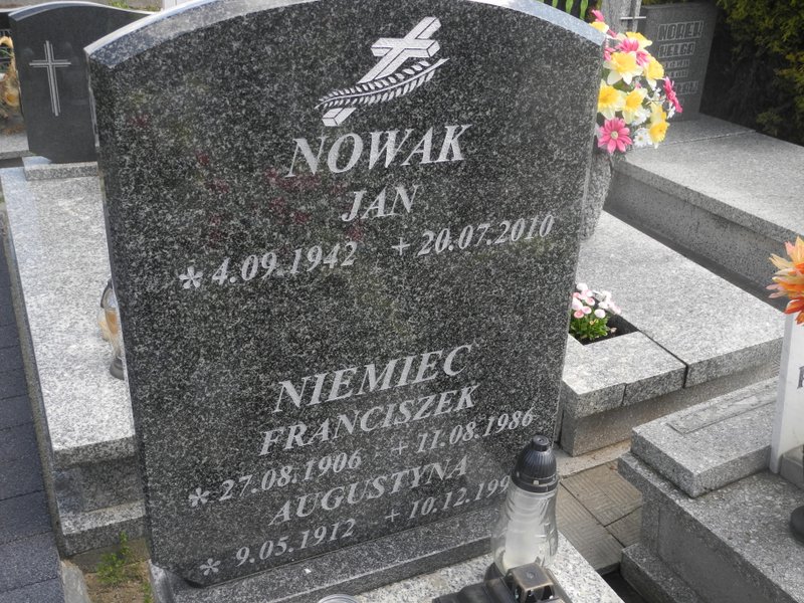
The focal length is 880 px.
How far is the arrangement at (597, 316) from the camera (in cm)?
250.0
